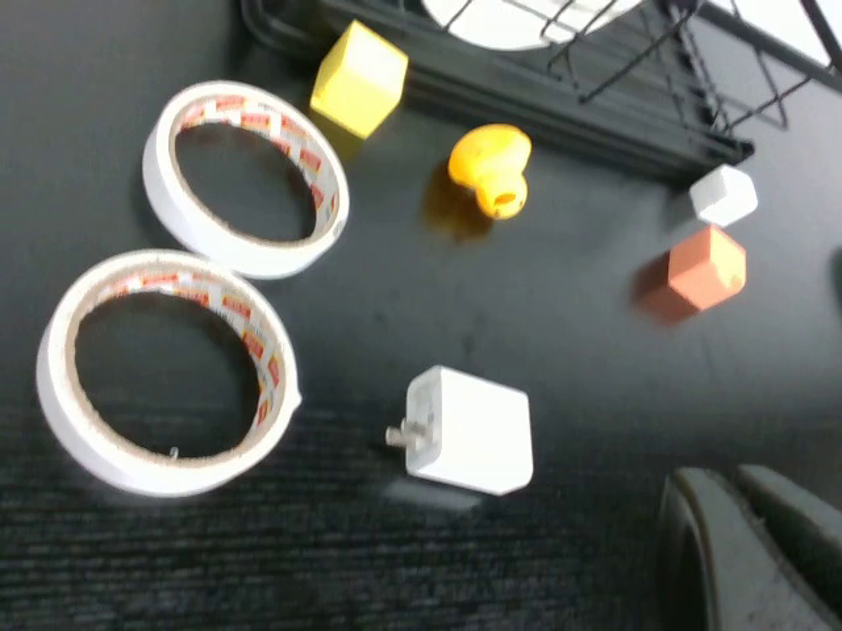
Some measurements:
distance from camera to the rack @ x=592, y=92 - 560 millimetres
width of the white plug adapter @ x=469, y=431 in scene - 61 millimetres
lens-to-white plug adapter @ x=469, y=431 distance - 357 millimetres
